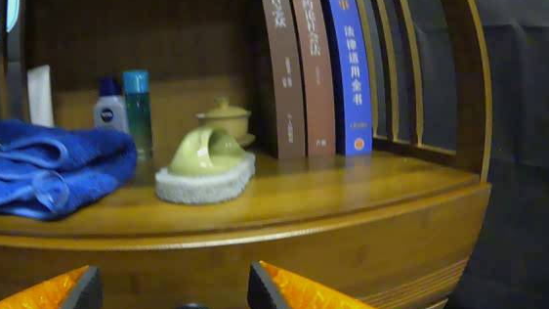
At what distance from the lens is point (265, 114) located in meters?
0.454

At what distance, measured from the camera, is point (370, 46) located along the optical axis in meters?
0.394

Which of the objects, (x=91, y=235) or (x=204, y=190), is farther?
(x=204, y=190)

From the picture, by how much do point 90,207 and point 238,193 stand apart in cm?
12.1

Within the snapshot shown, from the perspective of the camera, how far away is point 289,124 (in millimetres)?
390

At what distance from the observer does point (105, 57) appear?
1.491ft

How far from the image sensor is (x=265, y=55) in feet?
1.316

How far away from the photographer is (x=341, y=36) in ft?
1.206

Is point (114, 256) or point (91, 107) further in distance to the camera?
point (91, 107)

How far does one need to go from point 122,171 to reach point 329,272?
0.232 meters

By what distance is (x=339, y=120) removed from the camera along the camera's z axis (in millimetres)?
399

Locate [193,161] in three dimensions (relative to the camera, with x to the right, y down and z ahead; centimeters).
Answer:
(-6.2, 0.7, 24.3)

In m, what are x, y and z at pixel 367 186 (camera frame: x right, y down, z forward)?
(0.083, 0.031, 0.272)

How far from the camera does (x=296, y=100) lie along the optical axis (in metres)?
0.386

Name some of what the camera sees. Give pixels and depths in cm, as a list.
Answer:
- blue towel (25, 166): 19.9 cm
- tabletop (323, 180): 29.8 cm
- closed drawer (187, 274): 17.8 cm

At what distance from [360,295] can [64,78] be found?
1.791 feet

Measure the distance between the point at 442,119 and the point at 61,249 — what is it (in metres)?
0.947

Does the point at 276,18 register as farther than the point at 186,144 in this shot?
Yes
